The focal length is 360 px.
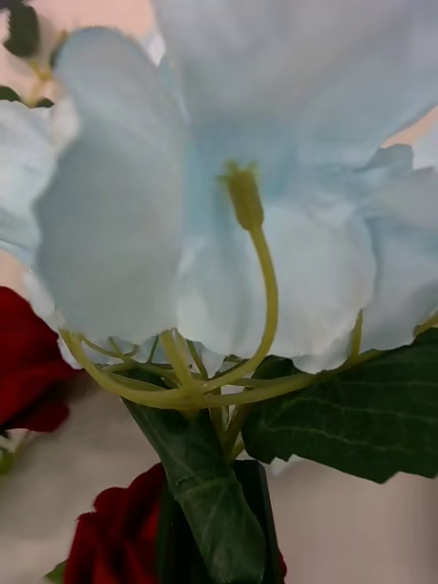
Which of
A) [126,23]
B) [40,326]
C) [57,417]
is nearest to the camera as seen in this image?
[40,326]

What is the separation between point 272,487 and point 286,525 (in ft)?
0.05

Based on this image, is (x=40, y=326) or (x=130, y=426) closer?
(x=40, y=326)

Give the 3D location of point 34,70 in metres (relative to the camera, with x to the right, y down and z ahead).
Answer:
(-0.110, -0.136, 0.216)

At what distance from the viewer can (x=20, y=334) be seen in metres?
0.14

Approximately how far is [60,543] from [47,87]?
253 mm

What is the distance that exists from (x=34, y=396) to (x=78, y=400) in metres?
0.04

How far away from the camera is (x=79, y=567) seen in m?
0.13

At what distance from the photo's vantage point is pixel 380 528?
0.486 feet

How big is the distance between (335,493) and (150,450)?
0.09 m

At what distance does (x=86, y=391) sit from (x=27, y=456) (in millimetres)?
49

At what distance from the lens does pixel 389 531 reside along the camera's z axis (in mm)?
147

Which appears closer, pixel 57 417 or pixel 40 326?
pixel 40 326

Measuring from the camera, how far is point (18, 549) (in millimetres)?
185

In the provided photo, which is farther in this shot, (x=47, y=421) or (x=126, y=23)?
(x=126, y=23)

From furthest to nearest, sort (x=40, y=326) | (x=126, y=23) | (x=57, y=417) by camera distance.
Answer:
1. (x=126, y=23)
2. (x=57, y=417)
3. (x=40, y=326)

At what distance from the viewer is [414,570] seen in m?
0.14

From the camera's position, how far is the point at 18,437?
0.19 meters

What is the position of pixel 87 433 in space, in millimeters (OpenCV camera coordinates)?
(-65, 72, 183)

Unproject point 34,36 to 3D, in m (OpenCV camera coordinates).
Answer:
(-0.107, -0.152, 0.210)

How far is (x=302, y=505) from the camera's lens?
15.6 cm

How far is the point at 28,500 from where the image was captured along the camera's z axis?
0.19 metres
